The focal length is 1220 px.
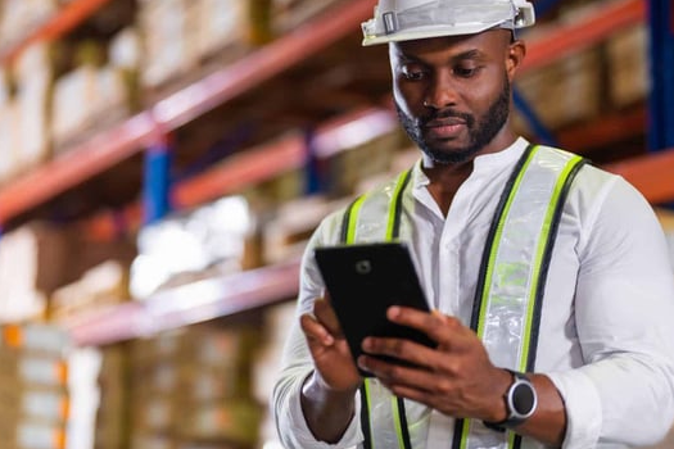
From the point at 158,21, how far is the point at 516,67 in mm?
4626

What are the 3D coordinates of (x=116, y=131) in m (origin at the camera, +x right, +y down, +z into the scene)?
(-1.22, -0.52, 6.73)

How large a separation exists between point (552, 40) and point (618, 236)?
4246mm

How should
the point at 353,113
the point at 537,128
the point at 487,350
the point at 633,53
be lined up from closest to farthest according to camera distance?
the point at 487,350, the point at 537,128, the point at 633,53, the point at 353,113

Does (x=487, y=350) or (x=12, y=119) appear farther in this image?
(x=12, y=119)

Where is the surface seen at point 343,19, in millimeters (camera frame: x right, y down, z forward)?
(25, -810, 4821)

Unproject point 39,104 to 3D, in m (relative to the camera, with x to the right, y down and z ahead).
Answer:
(-1.83, -0.74, 7.47)

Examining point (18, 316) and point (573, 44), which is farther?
point (18, 316)

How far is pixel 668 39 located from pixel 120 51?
3.38 m

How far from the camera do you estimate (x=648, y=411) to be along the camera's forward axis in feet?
4.91

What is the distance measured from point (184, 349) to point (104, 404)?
70 cm

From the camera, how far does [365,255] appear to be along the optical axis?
1.41m

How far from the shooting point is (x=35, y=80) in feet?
24.8

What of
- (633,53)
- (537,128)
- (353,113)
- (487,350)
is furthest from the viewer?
(353,113)

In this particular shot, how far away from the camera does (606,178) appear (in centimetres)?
164

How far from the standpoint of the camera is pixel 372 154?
7.86m

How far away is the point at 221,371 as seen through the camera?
5.88 metres

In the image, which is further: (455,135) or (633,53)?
(633,53)

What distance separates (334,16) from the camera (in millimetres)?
4882

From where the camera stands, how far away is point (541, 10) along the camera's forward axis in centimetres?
463

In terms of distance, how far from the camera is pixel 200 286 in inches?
225

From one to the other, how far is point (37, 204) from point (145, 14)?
1.97m

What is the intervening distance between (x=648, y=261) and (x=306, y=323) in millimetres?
445
